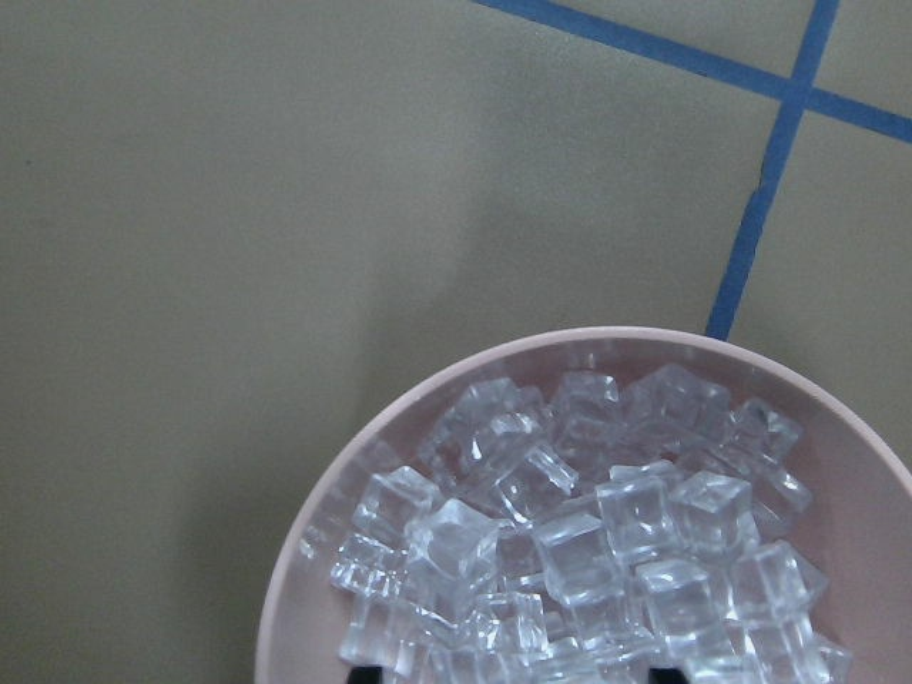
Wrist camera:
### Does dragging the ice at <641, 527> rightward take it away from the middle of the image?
Yes.

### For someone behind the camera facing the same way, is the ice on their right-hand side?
Yes.

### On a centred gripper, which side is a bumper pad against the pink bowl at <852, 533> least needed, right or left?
Left.

